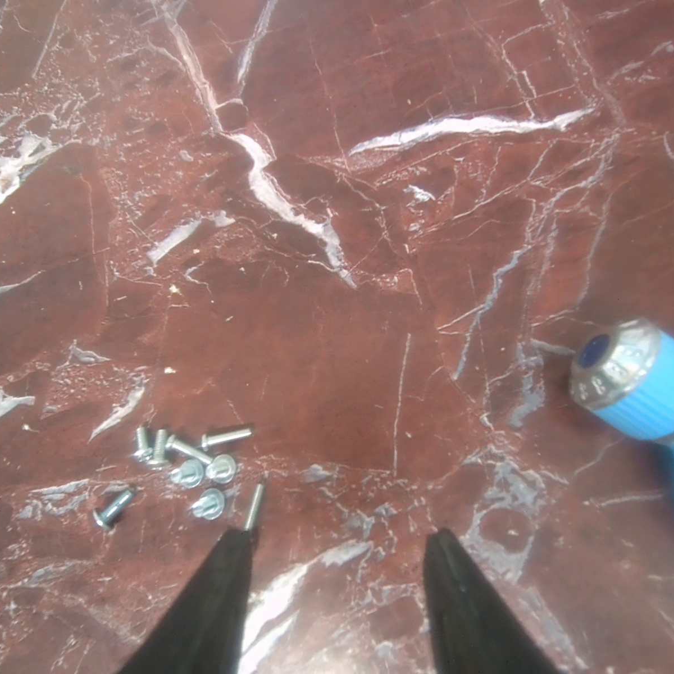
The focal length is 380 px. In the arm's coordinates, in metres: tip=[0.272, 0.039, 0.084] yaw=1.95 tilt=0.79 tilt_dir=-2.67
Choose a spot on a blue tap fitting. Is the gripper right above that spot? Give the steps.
Blue tap fitting: pixel (641, 380)
Where the gripper would land: (352, 513)
Gap right in the picture ≈ 0.103 m
Gap up in the picture ≈ 0.046 m
Picture right, in the arm's axes = (cos(yaw), sin(yaw)) = (cos(1.95), sin(1.95)) = (-0.370, 0.929)
Picture up, in the arm's axes = (-sin(yaw), cos(yaw)) = (-0.929, -0.370)
Move = gap right × picture right + gap up × picture up = 0.103 × (-0.370, 0.929) + 0.046 × (-0.929, -0.370) = (-0.081, 0.079) m
New position = tip + move = (0.272, 0.039) + (-0.081, 0.079) = (0.191, 0.118) m
Distance to move = √((-0.081)² + 0.079²) = 0.113 m
Lined up (within 0.02 m)? 0.113 ≥ 0.02, so no
